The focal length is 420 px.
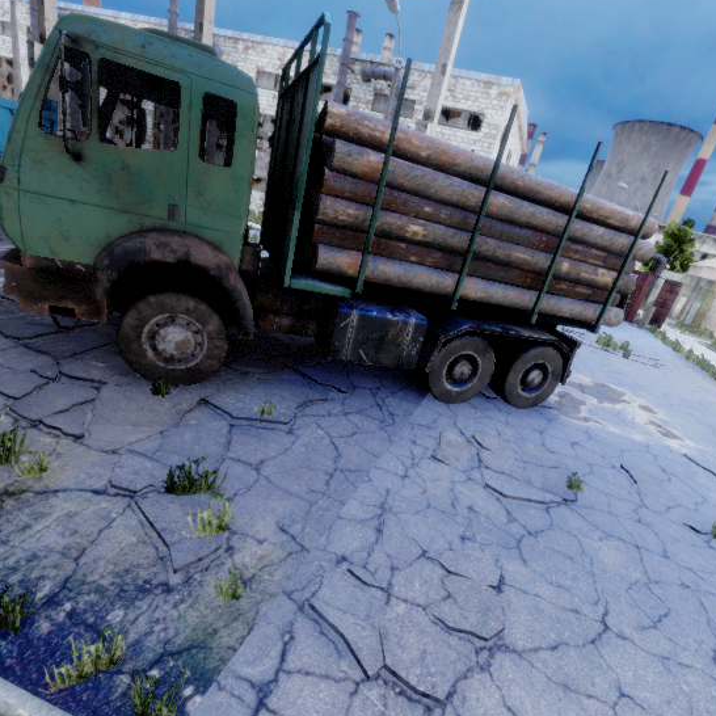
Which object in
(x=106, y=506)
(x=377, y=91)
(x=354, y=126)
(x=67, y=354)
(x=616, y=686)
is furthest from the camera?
(x=377, y=91)

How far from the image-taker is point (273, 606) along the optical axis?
9.58ft

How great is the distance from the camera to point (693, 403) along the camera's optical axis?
11.0m

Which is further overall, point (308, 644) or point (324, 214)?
point (324, 214)

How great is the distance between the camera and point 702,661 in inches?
126

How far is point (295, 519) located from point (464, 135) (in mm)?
28497

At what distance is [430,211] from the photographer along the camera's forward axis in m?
5.63

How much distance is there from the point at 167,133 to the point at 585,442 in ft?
121

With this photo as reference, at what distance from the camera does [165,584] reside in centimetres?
292

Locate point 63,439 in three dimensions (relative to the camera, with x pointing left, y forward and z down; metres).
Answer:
(2.83, 4.15, 0.81)

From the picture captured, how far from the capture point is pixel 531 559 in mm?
3921

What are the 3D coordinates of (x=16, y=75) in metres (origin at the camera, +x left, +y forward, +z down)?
(20.76, 27.72, -17.13)

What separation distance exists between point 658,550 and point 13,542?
20.0 ft

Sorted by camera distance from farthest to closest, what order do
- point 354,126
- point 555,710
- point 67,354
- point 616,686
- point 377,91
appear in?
point 377,91, point 67,354, point 354,126, point 616,686, point 555,710

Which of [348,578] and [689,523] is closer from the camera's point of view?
[348,578]

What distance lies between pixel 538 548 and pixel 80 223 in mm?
5795

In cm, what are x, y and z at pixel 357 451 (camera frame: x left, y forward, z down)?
(0, 507, 116)

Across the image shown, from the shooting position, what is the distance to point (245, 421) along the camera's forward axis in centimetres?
517

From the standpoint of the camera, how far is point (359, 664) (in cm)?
259

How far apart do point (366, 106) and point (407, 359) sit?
27.8m

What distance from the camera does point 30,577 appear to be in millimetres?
2782

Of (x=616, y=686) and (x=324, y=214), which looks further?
(x=324, y=214)

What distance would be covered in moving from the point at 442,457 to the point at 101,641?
3.92 meters
